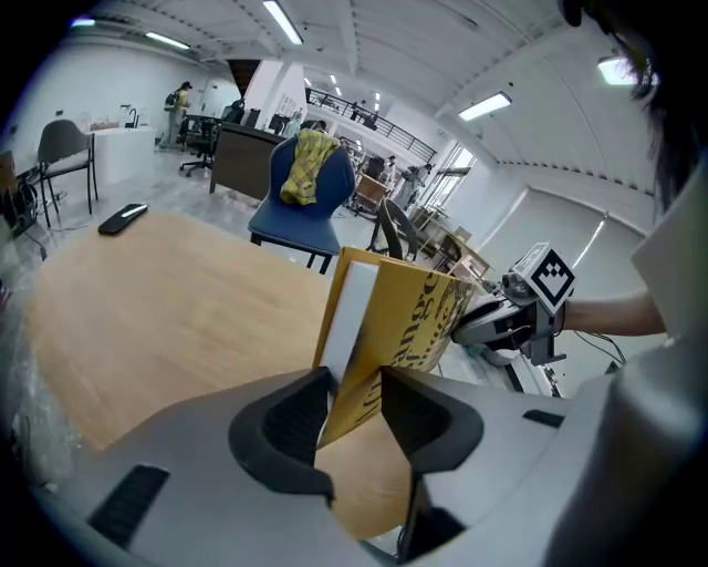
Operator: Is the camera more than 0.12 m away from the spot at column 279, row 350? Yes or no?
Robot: yes
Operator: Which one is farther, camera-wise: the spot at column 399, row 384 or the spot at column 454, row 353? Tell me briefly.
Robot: Looks like the spot at column 454, row 353.
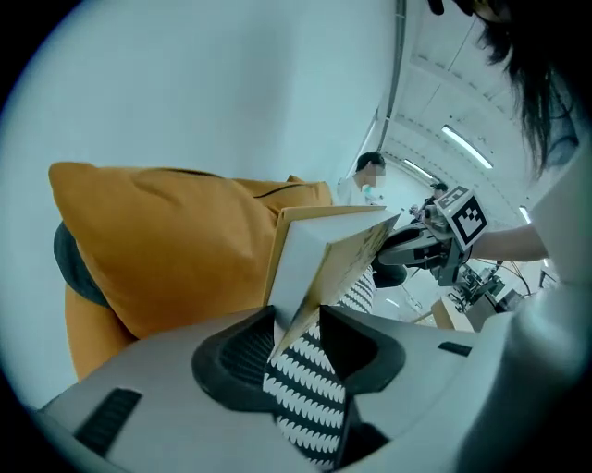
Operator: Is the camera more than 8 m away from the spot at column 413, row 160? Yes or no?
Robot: no
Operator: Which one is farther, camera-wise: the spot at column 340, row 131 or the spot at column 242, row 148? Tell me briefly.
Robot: Looks like the spot at column 340, row 131.
